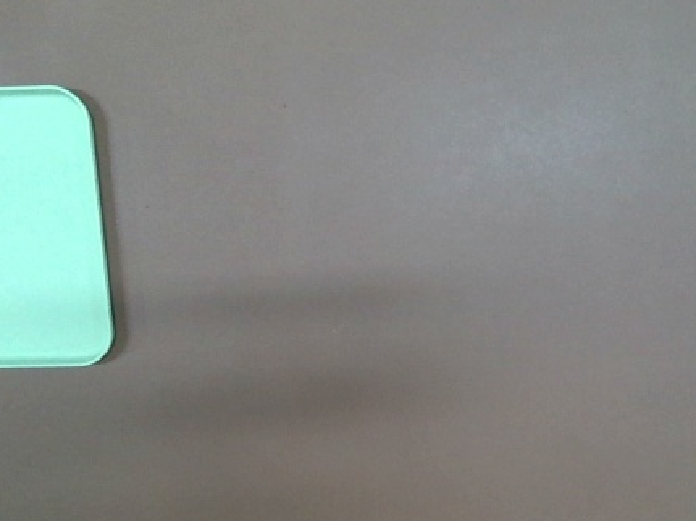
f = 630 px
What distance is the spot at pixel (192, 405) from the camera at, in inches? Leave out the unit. 24.9
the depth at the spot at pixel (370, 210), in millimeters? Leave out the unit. 593
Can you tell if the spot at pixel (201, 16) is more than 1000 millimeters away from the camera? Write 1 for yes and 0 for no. 0
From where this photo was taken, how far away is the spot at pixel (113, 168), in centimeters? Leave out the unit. 62.3
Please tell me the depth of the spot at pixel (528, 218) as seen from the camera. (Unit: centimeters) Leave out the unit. 57.4
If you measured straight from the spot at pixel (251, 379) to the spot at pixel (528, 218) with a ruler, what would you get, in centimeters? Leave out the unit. 31.1
